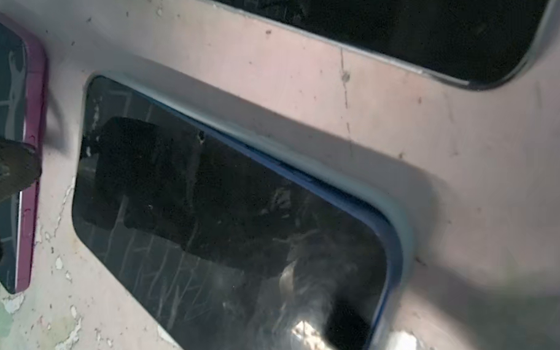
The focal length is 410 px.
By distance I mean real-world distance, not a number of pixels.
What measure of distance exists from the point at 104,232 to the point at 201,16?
92mm

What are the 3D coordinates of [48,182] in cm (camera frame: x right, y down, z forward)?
(-12.4, 0.4, 23.0)

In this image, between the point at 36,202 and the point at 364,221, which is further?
the point at 36,202

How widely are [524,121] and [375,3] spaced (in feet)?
0.146

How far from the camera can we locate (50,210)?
233 mm

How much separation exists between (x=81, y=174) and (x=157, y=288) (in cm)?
6.3

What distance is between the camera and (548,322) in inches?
3.73

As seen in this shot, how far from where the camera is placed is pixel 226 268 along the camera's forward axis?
0.439ft

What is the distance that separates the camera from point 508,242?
9.8 cm

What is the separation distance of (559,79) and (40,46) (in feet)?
0.724

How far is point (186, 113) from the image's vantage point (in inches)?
5.64

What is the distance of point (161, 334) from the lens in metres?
0.186

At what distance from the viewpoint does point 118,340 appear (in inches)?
8.19

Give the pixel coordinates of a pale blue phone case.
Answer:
(400, 234)

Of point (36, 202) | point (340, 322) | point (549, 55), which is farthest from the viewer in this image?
point (36, 202)

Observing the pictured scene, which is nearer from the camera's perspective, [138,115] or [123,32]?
[138,115]

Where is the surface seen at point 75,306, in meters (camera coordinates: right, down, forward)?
(-0.108, 0.065, 0.229)

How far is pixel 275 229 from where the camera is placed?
0.394 feet
